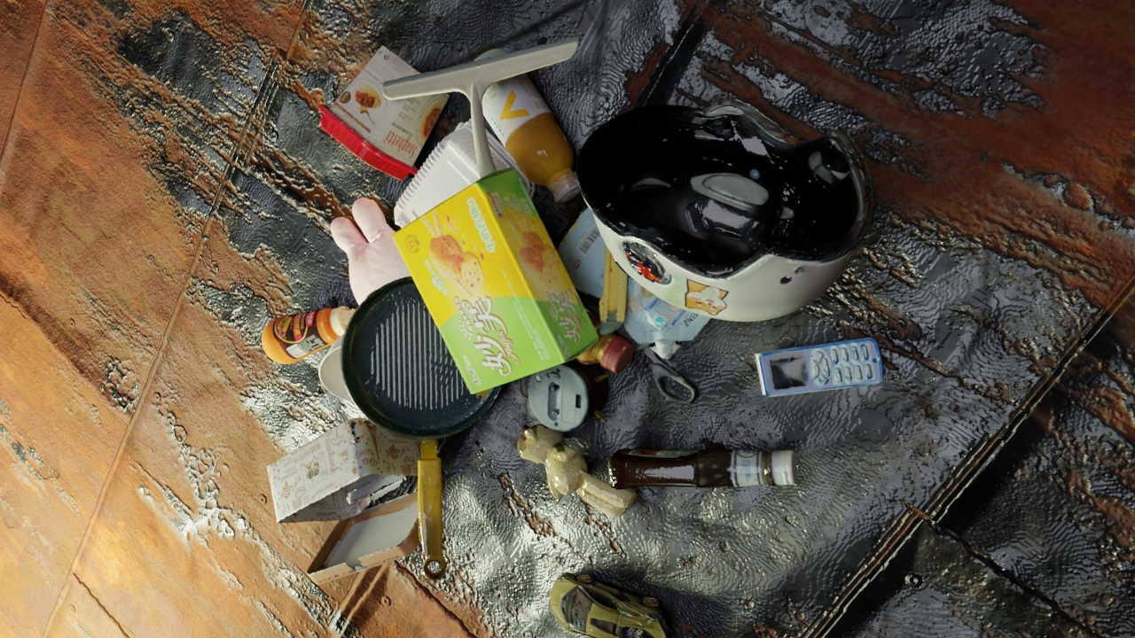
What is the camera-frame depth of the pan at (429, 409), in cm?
97.2
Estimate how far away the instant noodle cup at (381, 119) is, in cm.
99.9
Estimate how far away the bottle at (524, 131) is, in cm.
93.6
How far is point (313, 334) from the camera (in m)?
1.076
